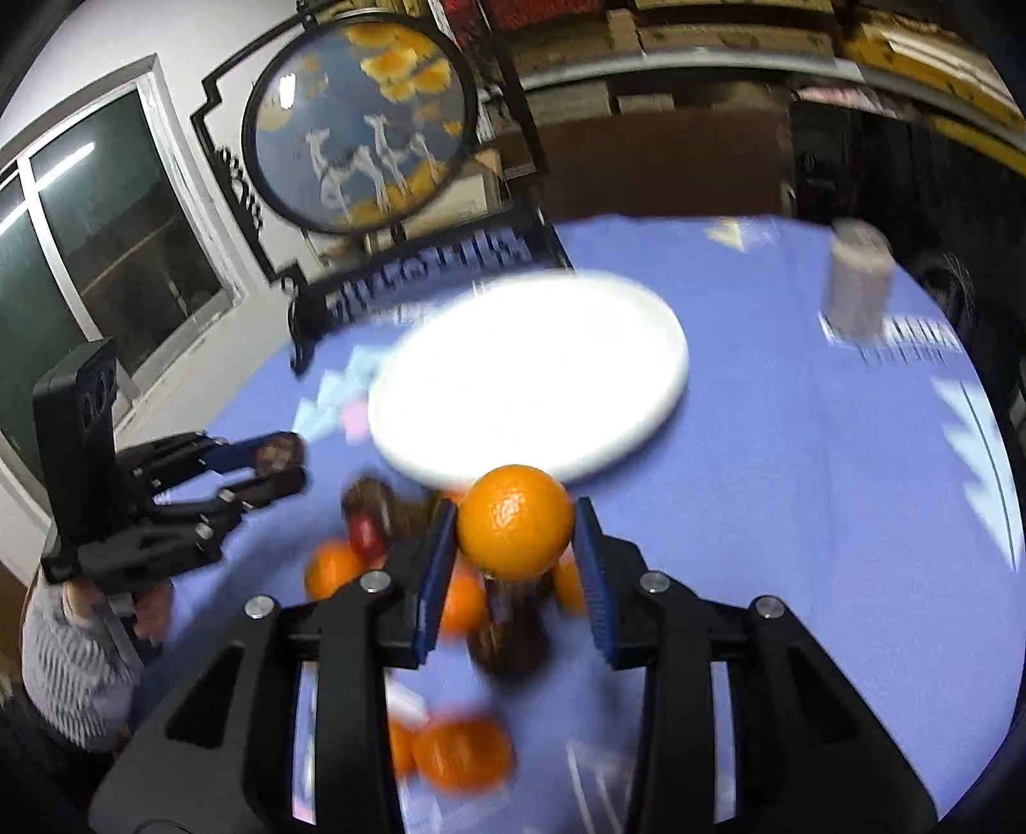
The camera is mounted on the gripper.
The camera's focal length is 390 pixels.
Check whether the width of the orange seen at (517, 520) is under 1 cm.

No.

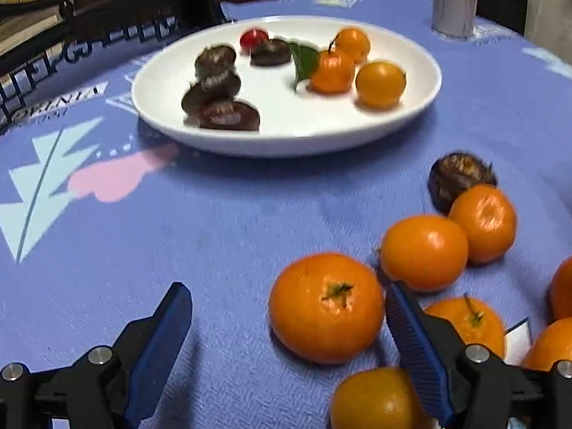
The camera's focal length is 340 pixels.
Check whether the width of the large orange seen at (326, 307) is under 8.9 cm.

Yes.

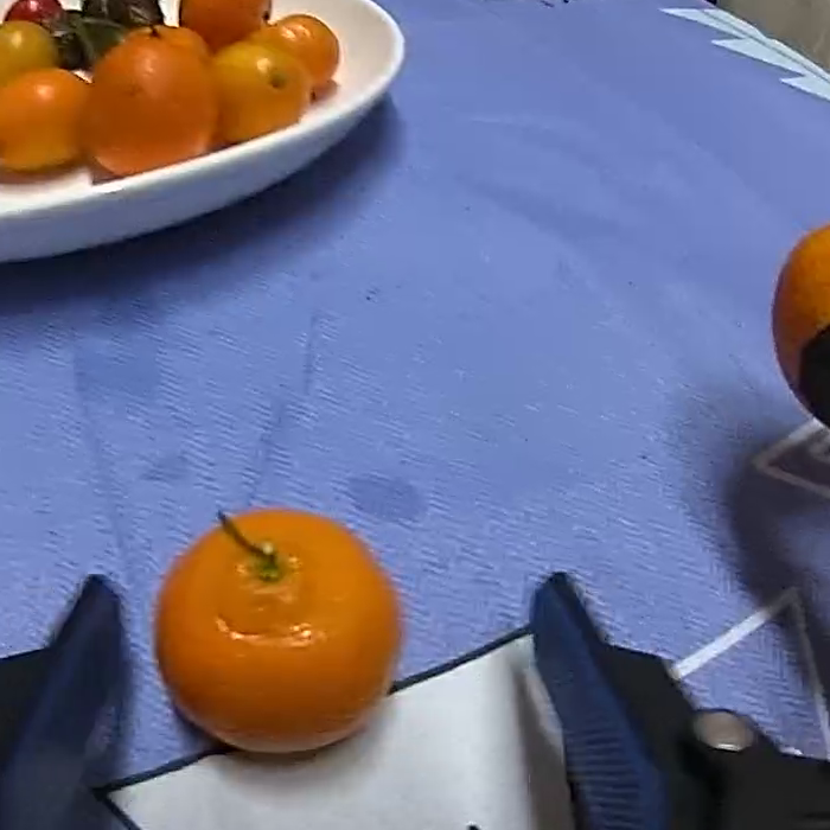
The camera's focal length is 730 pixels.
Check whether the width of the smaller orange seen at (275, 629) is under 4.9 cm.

Yes.

